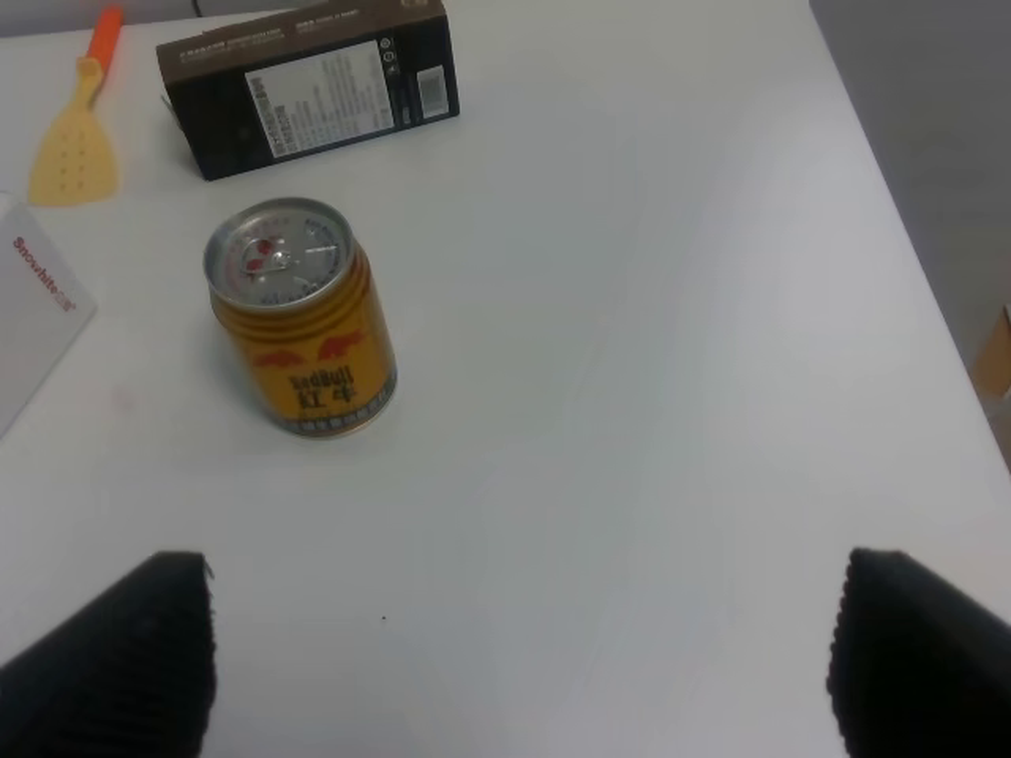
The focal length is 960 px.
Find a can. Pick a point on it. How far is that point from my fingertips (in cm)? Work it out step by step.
Where the fingertips would meet: pixel (528, 619), depth ~ 12.0 cm
Can: pixel (286, 264), depth ~ 38.8 cm
Forward = object depth - fingertip depth = 38.8 - 12.0 = 26.8 cm
Right of the fingertips ~ -9.2 cm
Down from the fingertips ~ -7.6 cm
Distance = sqrt(forward**2 + right**2 + down**2) = sqrt(26.8**2 + (-9.2)**2 + (-7.6)**2) = 29.3 cm
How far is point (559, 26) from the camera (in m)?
0.620
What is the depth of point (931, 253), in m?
0.998
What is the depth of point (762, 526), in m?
0.403
